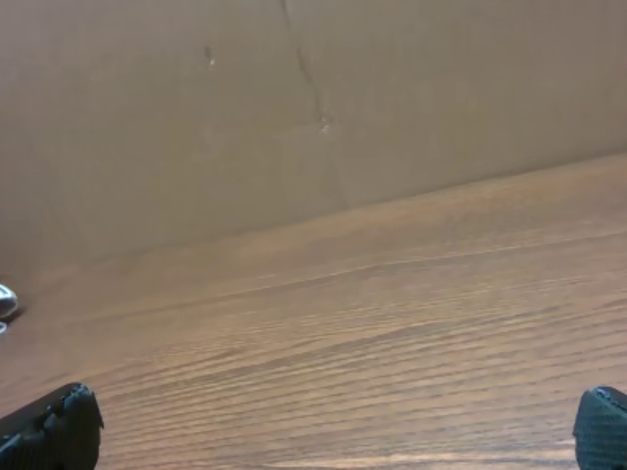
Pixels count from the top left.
Which lies at a shorter distance from the camera: pixel (156, 450) or pixel (165, 266)?
=> pixel (156, 450)
What distance separates pixel (370, 139) from the camera? Answer in inches. Leave out the unit.
=> 24
Estimate how far from the lens pixel (236, 389) is. Answer in inches. Leave out the unit.
=> 16
Looking from the camera, how much further away is pixel (503, 209) than pixel (520, 382)? Answer in inches. Leave out the unit.
=> 8
Range to pixel (588, 451)? Answer in inches. Leave out the unit.
=> 4
what's the real distance pixel (588, 451) to pixel (165, 266)
Answer in inches. Leave out the unit.
=> 25
